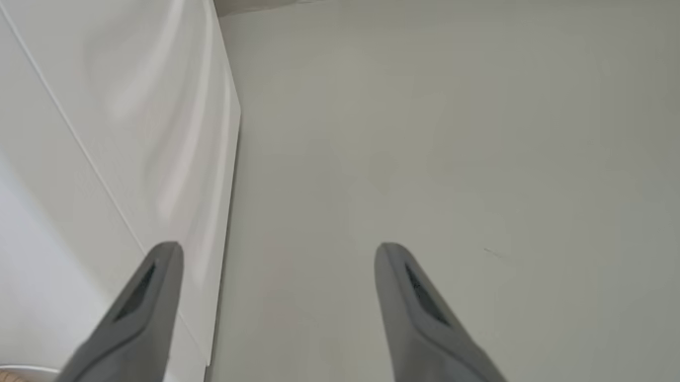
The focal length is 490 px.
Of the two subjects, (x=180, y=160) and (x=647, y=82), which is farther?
(x=647, y=82)

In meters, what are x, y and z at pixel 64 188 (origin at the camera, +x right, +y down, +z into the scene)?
(-0.135, -0.001, 0.221)

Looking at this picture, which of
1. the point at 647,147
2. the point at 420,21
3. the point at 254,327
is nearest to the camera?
the point at 254,327

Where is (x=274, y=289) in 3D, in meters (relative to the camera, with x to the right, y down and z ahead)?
(-0.068, 0.102, 0.496)

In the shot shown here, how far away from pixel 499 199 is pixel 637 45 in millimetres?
354

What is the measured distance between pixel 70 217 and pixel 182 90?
0.219 meters

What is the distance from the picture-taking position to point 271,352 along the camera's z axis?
1.477 ft

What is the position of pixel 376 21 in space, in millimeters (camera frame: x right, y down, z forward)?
(60, -287, 828)

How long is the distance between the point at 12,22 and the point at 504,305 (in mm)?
441

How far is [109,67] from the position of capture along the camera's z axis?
27.6 centimetres

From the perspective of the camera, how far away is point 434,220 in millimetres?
541

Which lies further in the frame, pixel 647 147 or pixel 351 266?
pixel 647 147

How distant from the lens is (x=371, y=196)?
572 mm

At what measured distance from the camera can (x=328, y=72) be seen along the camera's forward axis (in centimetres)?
74.4

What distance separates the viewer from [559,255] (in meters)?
0.503

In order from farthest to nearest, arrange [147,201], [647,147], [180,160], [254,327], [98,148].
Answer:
1. [647,147]
2. [254,327]
3. [180,160]
4. [147,201]
5. [98,148]

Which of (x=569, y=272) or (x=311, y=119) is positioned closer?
(x=569, y=272)

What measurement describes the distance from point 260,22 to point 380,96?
0.312 m

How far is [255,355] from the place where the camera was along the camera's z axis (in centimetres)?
45.0

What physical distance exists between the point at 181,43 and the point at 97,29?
0.535 feet

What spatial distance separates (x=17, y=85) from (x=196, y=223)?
0.247 m

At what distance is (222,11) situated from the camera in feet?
2.930

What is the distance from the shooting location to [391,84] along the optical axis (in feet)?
2.338
